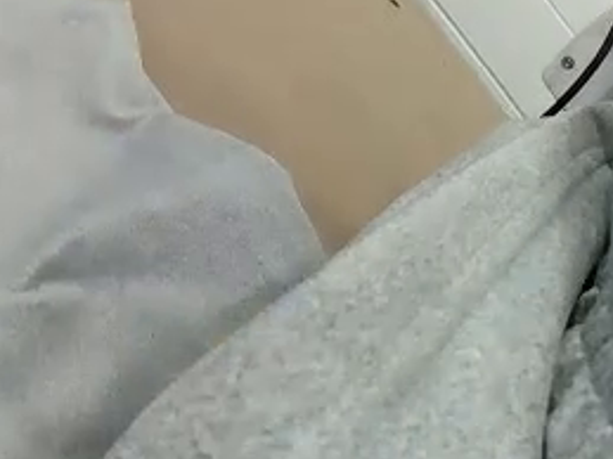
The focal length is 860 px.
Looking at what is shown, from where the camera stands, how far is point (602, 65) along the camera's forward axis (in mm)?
353

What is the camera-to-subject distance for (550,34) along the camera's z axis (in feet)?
5.28

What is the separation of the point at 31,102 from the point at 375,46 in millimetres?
342

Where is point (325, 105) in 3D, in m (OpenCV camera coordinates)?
(0.010, -0.072, 0.495)

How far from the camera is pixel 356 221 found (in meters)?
0.44

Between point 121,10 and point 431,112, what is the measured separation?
0.935 feet

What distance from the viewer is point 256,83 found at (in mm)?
452

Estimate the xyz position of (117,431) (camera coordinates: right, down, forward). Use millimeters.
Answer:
(-61, 62, 260)

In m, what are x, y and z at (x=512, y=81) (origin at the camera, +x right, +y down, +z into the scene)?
(0.407, -0.299, 1.662)

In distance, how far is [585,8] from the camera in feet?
5.16

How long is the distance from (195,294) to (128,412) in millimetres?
67

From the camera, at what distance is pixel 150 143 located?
357 mm

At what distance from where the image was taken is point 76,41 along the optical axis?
1.167ft

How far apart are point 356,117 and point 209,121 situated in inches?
5.43

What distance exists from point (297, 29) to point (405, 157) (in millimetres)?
106

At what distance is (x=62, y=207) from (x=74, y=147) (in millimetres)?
30

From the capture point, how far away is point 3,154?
293mm

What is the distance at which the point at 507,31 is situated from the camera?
1.64m
